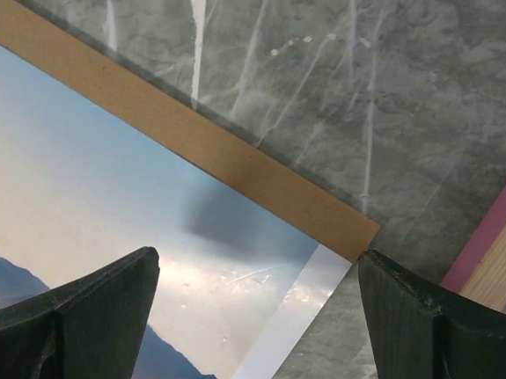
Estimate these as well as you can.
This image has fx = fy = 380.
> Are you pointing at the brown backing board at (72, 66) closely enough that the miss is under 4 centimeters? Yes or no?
No
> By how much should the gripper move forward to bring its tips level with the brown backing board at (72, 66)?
Roughly 7 centimeters
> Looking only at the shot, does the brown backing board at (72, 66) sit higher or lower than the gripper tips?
Higher
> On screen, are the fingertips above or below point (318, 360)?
Above
